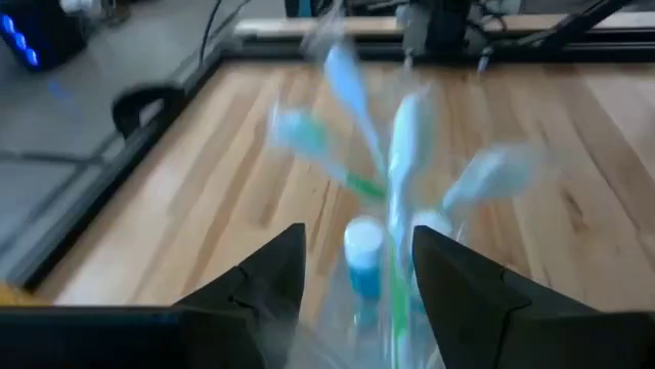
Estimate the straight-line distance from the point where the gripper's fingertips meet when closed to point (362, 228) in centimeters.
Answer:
8.8

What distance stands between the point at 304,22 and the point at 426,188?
1.563 ft

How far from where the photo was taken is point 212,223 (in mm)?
333

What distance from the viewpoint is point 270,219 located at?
0.33 m

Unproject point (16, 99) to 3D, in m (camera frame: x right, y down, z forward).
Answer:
(-2.293, -0.643, 2.405)

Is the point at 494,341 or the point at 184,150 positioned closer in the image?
the point at 494,341

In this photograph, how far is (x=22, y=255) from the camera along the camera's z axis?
31.0 cm

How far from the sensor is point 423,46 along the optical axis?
50.5 centimetres

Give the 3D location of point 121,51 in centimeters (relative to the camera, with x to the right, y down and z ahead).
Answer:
(-181.9, -118.5, 286.1)

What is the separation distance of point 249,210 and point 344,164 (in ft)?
0.38

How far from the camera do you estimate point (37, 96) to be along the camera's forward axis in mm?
2416

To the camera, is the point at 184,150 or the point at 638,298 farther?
the point at 184,150

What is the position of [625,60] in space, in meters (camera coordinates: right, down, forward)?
(0.417, -0.178, 0.461)

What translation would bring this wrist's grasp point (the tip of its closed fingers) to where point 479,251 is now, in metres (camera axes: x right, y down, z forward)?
(0.119, 0.036, 0.175)

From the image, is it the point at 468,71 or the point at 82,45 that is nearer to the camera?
the point at 468,71

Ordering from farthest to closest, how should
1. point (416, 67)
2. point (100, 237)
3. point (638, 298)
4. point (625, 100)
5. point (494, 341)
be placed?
point (416, 67) > point (625, 100) > point (100, 237) > point (638, 298) > point (494, 341)

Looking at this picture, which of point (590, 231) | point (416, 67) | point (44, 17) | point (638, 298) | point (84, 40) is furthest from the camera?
point (84, 40)

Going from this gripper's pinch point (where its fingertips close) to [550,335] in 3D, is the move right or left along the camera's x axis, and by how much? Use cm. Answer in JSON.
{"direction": "right", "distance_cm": 2.3}

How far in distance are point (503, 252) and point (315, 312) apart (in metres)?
0.17

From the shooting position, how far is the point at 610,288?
0.826ft

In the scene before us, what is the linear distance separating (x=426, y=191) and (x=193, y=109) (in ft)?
1.16

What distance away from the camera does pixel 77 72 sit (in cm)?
265.3

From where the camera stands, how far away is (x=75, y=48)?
9.334 ft

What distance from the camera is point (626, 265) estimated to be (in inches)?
10.33

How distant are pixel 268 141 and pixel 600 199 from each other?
35.6 cm

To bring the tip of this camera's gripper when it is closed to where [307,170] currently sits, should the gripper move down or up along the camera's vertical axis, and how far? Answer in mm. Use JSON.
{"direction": "up", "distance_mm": 38}

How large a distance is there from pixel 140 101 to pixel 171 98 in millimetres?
39
